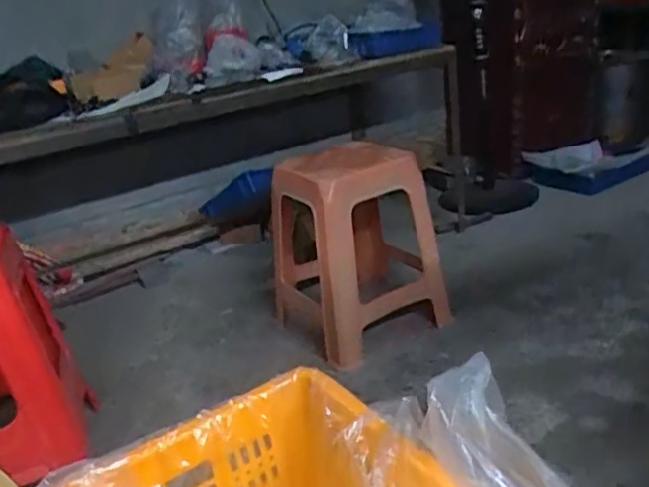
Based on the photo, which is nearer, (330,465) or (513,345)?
(330,465)

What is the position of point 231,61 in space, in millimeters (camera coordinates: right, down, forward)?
(-307, -595, 2036)

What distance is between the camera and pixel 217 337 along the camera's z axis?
167.5cm

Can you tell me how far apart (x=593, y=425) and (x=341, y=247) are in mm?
632

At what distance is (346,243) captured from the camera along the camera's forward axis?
141.2cm

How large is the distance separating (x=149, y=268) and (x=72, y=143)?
62.3 centimetres

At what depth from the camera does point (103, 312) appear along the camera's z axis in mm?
1940

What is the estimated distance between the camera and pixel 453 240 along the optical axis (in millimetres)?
2272

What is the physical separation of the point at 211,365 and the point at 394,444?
114.5 centimetres

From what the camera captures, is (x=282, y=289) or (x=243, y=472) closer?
(x=243, y=472)

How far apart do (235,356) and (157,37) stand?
1.097 meters

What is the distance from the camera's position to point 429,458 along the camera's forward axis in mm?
479

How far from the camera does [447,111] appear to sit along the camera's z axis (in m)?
2.429

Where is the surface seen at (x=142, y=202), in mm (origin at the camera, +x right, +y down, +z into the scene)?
(-664, -150, 2269)

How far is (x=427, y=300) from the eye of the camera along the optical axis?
1595mm

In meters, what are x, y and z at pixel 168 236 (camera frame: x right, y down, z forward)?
(-0.566, -0.027, 2.257)

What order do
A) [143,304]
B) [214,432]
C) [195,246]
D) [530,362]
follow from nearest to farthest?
[214,432] → [530,362] → [143,304] → [195,246]

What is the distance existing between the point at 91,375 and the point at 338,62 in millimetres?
1210

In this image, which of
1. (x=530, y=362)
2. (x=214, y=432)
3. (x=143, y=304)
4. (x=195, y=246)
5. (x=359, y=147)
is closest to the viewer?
(x=214, y=432)

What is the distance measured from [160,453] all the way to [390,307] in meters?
1.022

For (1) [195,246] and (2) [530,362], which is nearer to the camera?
(2) [530,362]

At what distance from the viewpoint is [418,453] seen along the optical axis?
484 mm

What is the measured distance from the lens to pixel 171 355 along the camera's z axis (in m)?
1.652
